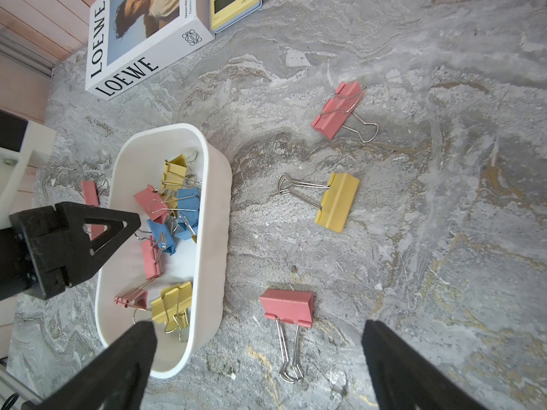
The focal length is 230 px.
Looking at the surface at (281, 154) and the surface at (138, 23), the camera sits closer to the surface at (281, 154).
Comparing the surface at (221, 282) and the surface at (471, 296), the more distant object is the surface at (221, 282).
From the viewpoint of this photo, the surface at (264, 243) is 26.5 cm away.
